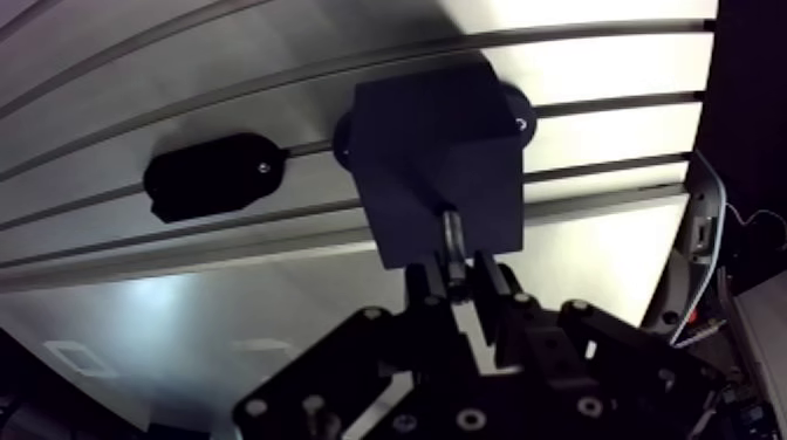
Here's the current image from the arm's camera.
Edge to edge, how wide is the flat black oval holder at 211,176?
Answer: Around 4.7 cm across.
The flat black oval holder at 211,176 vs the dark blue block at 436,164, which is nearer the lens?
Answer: The dark blue block is closest.
